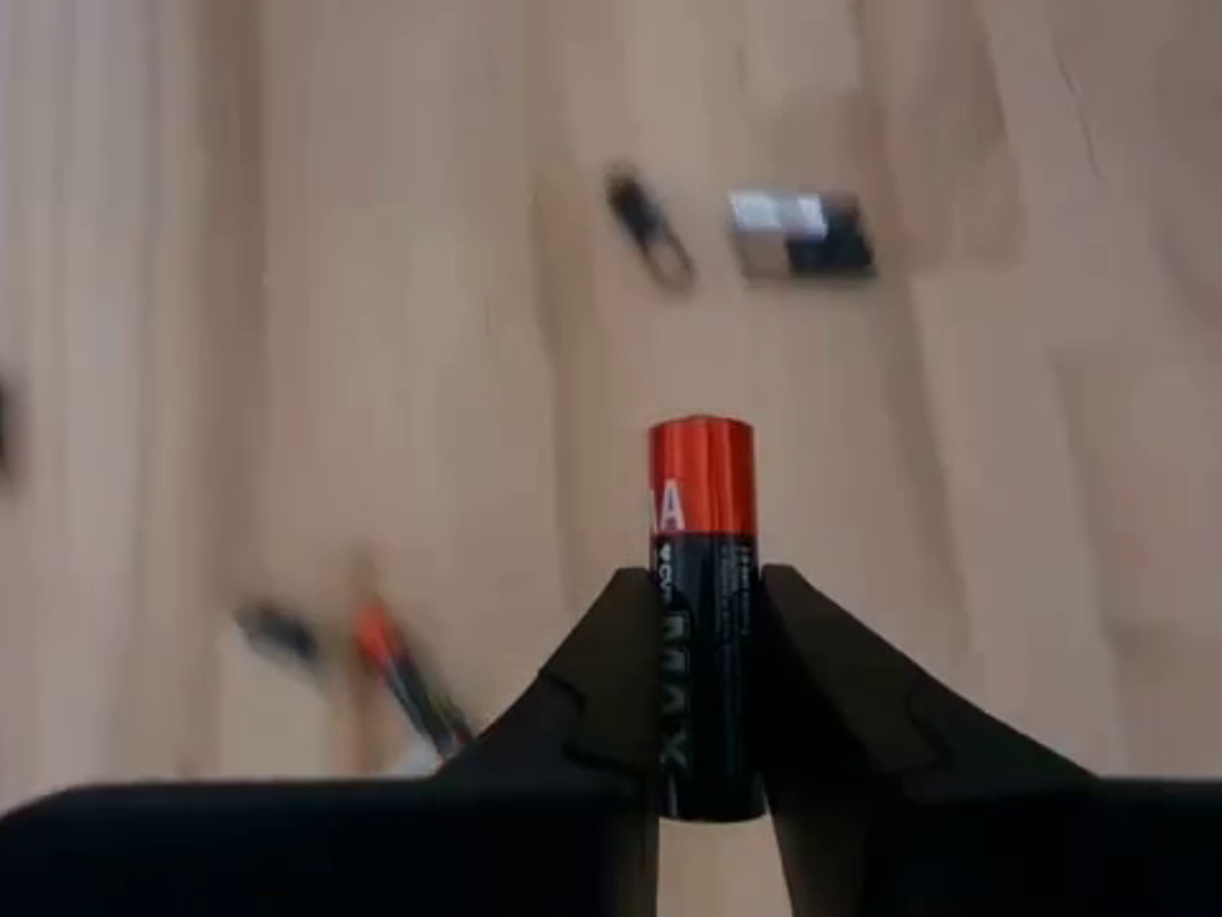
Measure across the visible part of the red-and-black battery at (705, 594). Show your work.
Real span: about 4.5 cm
Edges: (700, 416), (712, 821)
Span in pixels = sqrt((712 - 700)^2 + (821 - 416)^2) = 405 px
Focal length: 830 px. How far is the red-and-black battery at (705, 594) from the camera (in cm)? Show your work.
Depth = focal length * real span / span in pixels = 830 * 4.5 / 405 = 9.2 cm
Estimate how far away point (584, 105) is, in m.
0.331
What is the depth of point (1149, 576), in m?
0.284
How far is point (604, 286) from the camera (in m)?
0.317
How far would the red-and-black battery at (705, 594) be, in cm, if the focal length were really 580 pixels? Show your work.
Depth = focal length * real span / span in pixels = 580 * 4.5 / 405 = 6.4 cm
